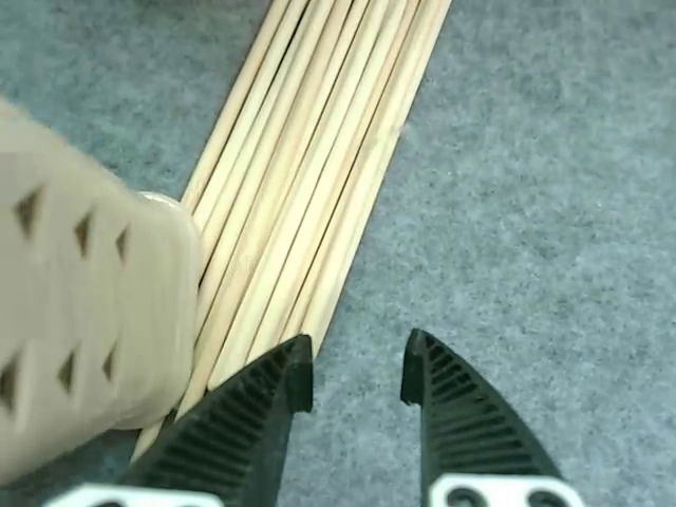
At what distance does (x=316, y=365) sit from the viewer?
0.163 m

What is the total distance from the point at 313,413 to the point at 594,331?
0.104m

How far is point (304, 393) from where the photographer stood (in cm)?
12.3

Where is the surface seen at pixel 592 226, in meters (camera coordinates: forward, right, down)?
(0.182, 0.092, -0.010)

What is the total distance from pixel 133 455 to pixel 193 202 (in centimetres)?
8.6

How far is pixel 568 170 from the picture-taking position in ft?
0.615

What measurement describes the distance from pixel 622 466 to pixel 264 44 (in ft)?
0.662

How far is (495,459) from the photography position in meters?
0.085

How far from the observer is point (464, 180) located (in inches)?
7.23

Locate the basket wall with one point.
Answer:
(86, 307)

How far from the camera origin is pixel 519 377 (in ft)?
0.544

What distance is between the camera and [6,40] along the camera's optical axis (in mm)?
187

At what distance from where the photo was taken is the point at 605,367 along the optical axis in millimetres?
169

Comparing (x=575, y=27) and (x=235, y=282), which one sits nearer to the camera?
(x=235, y=282)

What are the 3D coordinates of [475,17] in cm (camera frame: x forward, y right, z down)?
(20.3, 5.3, -10.1)

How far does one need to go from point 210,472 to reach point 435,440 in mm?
41

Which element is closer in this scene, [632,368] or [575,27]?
[632,368]
